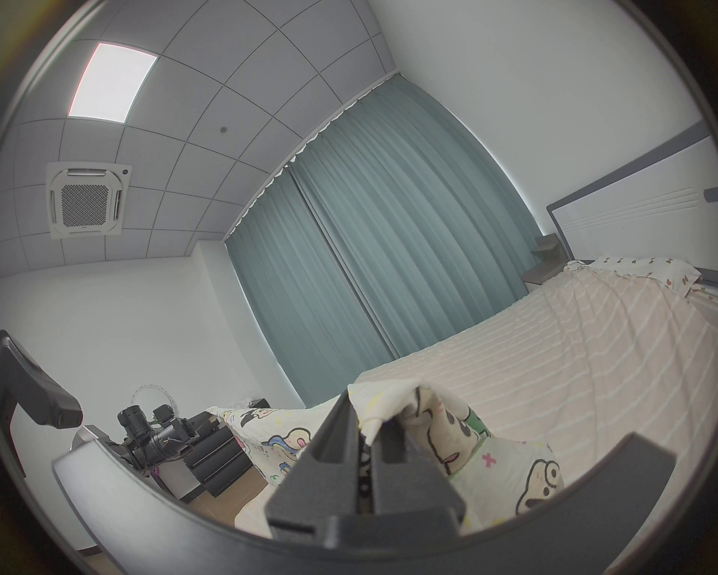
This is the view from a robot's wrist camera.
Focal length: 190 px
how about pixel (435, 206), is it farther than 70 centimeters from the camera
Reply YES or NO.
YES
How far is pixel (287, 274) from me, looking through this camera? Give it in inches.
Somewhere near 88.7 inches.
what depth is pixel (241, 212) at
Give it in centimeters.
Depth: 240.5 centimeters.
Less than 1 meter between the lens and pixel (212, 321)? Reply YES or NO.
NO
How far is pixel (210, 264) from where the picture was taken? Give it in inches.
Approximately 91.0 inches.
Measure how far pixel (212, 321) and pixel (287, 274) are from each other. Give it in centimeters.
Straight line: 132.3 centimeters.
